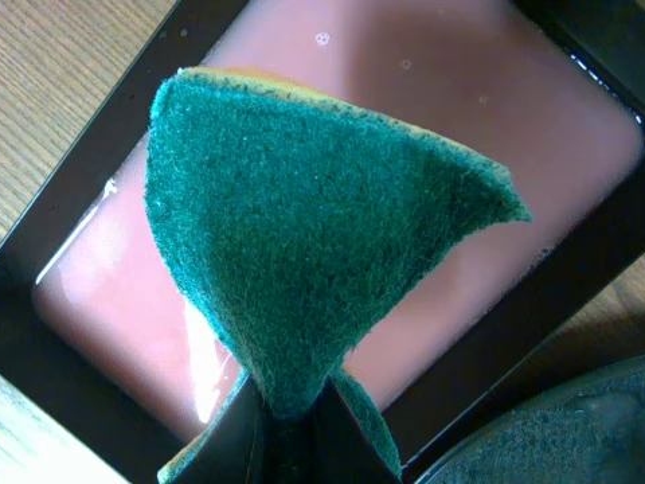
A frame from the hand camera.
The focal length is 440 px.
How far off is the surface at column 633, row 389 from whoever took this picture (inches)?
Approx. 8.5 in.

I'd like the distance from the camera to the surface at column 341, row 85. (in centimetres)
Approx. 19.5 cm.

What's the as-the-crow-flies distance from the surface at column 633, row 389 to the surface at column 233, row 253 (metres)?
Approx. 0.223 m.

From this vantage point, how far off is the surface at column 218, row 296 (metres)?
Approx. 0.078 m.

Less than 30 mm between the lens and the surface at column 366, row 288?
No.

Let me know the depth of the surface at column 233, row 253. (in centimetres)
Approx. 7.6 cm.

